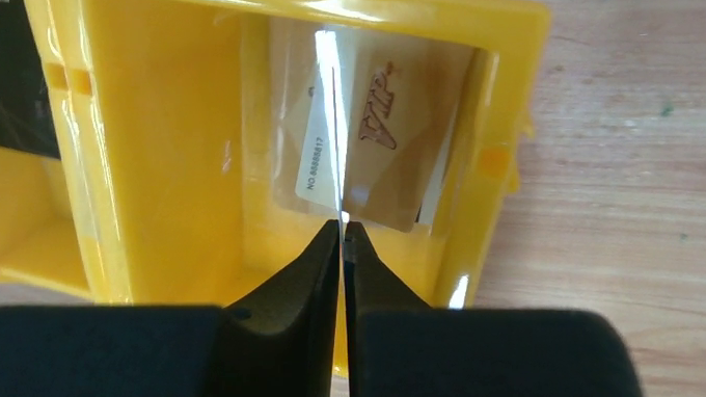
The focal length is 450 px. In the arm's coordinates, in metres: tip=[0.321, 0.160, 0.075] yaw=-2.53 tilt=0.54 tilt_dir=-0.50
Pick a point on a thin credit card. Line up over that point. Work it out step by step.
Thin credit card: at (333, 105)
Going straight down, the gripper lands at: (375, 183)
Gap right in the image ≈ -0.017 m
Gap up in the image ≈ 0.033 m
Image right, in the arm's axes = (cos(yaw), sin(yaw)) = (cos(-2.53), sin(-2.53)) = (-0.819, -0.574)
Image up, in the arm's axes = (-sin(yaw), cos(yaw)) = (0.574, -0.819)
Move = gap right × image right + gap up × image up = -0.017 × (-0.819, -0.574) + 0.033 × (0.574, -0.819) = (0.033, -0.017) m
Target = tip + move = (0.321, 0.160) + (0.033, -0.017) = (0.354, 0.143) m
Length of the move = √(0.033² + (-0.017)²) = 0.037 m
Lined up to begin with (within 0.02 m)? 0.037 ≥ 0.02, so no
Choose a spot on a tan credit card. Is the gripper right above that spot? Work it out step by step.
Tan credit card: at (394, 135)
Going straight down, the gripper lands at: (375, 183)
Gap right in the image ≈ 0.007 m
Gap up in the image ≈ 0.022 m
Image right, in the arm's axes = (cos(yaw), sin(yaw)) = (cos(-2.53), sin(-2.53)) = (-0.819, -0.574)
Image up, in the arm's axes = (-sin(yaw), cos(yaw)) = (0.574, -0.819)
Move = gap right × image right + gap up × image up = 0.007 × (-0.819, -0.574) + 0.022 × (0.574, -0.819) = (0.007, -0.022) m
Target = tip + move = (0.321, 0.160) + (0.007, -0.022) = (0.328, 0.138) m
Length of the move = √(0.007² + (-0.022)²) = 0.023 m
Lined up (within 0.02 m)? 0.023 ≥ 0.02, so no
